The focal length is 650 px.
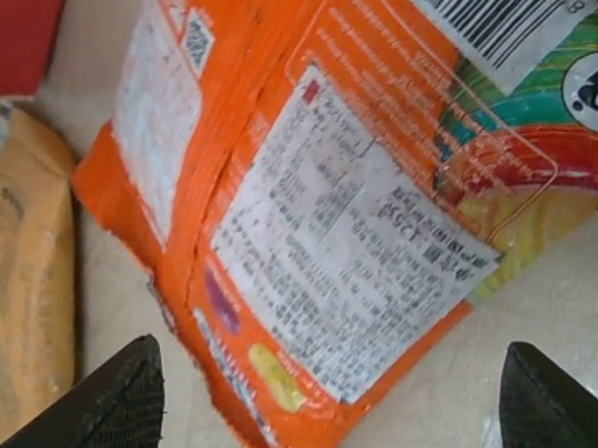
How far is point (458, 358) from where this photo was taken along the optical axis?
141mm

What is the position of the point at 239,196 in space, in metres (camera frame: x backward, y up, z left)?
(-0.142, 0.006, 0.013)

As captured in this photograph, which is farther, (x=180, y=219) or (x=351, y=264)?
(x=180, y=219)

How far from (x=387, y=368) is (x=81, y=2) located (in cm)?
19.4

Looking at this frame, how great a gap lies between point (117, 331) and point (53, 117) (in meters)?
0.100

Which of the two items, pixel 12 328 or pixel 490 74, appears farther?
pixel 12 328

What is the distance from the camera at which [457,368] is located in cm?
14.2

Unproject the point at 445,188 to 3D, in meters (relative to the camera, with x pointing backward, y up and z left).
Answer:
(-0.103, 0.006, -0.024)

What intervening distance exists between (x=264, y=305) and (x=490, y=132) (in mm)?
71

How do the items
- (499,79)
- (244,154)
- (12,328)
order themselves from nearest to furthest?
(499,79) → (244,154) → (12,328)

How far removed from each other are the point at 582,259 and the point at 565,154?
0.030 m

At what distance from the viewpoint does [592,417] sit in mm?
73

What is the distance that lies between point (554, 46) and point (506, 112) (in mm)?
12

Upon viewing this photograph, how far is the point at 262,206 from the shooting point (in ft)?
0.448

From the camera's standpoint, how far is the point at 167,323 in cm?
22.6

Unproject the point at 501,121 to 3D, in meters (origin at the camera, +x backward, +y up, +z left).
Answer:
(-0.093, 0.015, -0.030)

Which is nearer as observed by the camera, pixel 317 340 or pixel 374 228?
pixel 374 228

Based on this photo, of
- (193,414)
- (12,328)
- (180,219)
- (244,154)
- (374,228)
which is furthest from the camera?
(12,328)

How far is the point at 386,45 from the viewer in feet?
0.338

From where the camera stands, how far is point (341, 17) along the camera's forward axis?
0.355 feet

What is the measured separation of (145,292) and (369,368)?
0.462 ft

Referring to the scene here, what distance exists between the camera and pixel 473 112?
0.096 m

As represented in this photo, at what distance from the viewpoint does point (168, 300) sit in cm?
21.1
